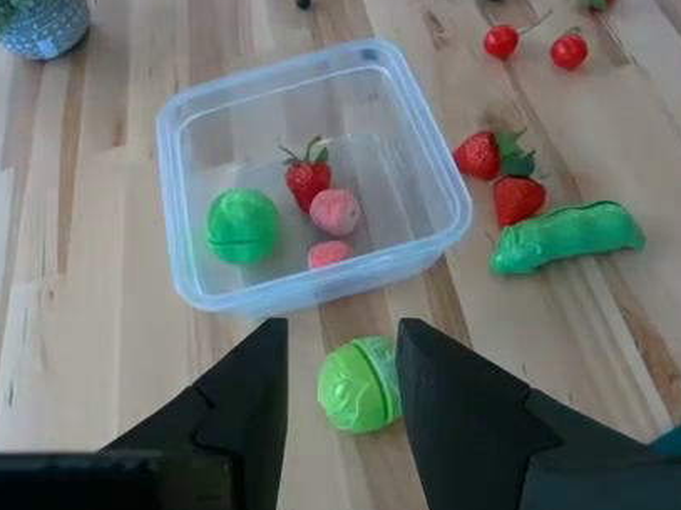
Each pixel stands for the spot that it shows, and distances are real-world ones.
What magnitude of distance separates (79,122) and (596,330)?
441 millimetres

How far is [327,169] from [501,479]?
317 millimetres

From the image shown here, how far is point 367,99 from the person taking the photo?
16.14 inches

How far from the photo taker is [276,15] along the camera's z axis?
1.678 feet

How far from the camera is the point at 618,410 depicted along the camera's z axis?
306mm

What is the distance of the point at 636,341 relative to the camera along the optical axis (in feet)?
1.06

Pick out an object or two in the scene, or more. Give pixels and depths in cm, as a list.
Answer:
- green pod (564, 234): 33.2 cm
- strawberry (307, 176): 35.9 cm

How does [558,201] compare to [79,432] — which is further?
[558,201]

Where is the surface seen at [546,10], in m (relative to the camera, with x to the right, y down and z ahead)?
(0.175, -0.209, 0.473)

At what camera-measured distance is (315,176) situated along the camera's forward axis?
1.186 ft

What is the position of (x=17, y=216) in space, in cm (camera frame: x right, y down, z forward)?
(-26.3, -3.1, 42.2)

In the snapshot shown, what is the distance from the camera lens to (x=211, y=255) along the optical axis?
14.88 inches

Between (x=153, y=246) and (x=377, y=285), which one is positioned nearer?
(x=377, y=285)

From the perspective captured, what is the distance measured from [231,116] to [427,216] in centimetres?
16.1

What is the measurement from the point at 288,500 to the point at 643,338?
0.733ft

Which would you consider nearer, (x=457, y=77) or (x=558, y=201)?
(x=558, y=201)

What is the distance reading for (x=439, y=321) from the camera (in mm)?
342

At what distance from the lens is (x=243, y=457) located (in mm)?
60
